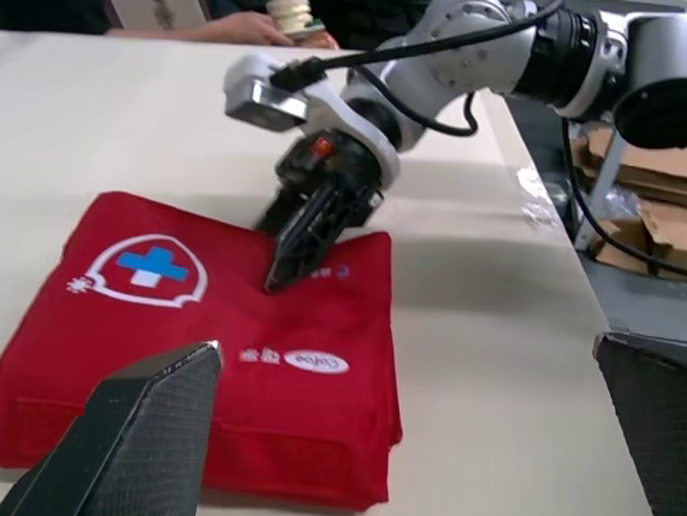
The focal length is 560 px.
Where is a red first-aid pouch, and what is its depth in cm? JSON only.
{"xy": [150, 279], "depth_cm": 26.8}
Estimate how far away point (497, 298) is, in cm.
34.7
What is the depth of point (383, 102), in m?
0.336
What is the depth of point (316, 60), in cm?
28.7
